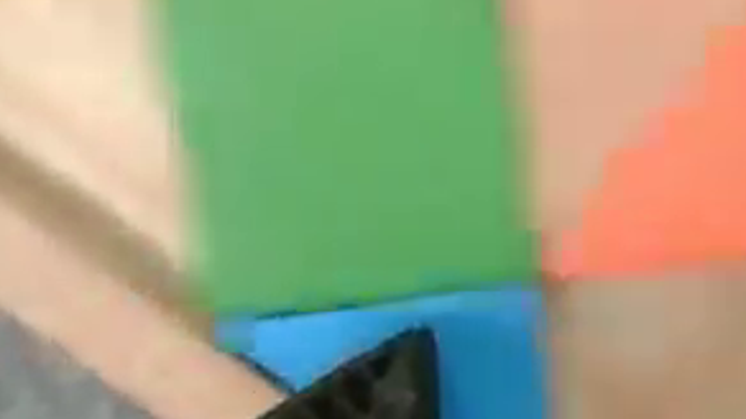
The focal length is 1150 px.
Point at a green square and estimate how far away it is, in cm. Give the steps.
Pixel: (343, 93)
Endpoints: (186, 152), (512, 103)
Span in pixels = sqrt((512 - 186)^2 + (152 - 103)^2) = 330 px
Actual span: about 3.4 cm
Depth = focal length * actual span / span in pixels = 1150 * 3.4 / 330 = 11.8 cm
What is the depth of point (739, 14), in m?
0.123
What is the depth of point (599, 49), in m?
0.122
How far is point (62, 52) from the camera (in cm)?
12.0
